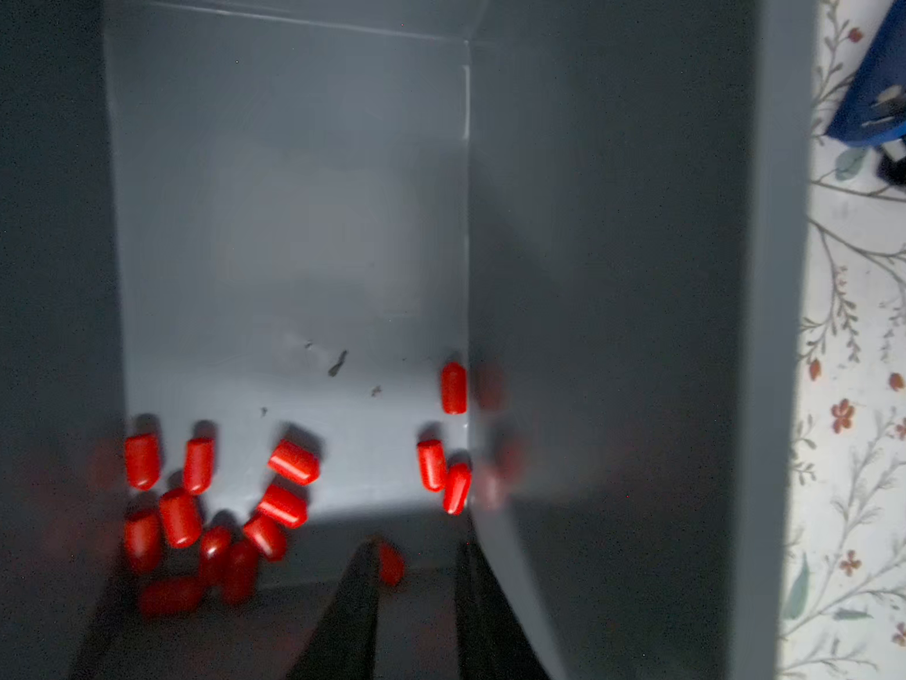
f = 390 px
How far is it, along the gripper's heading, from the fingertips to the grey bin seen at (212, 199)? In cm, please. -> 8.3 centimetres.
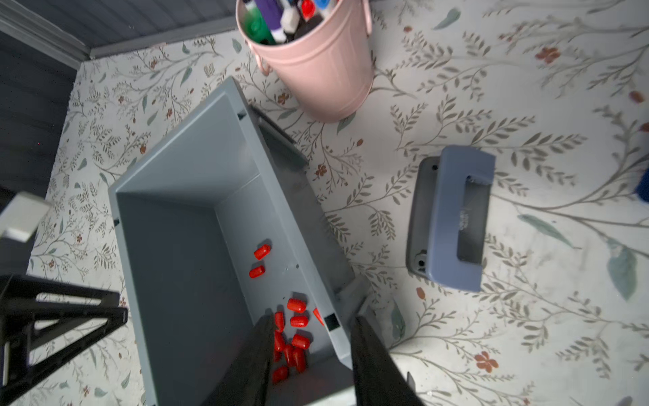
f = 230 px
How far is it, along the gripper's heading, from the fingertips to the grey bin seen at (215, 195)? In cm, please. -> 18.6 centimetres.
